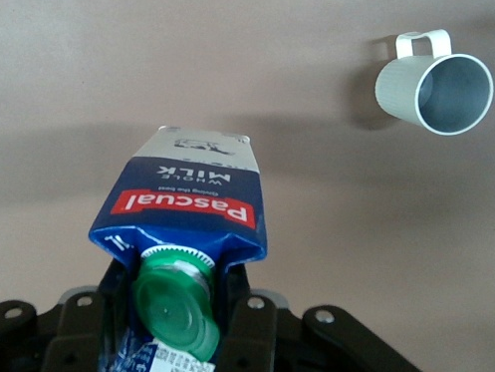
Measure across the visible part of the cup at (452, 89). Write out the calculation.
Physical size: about 11.0 cm
Endpoints: (392, 60), (488, 106)
Size in pixels = sqrt((488 - 392)^2 + (106 - 60)^2) = 106 px
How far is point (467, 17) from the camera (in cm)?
46.8
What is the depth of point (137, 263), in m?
0.143
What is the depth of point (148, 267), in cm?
13.3
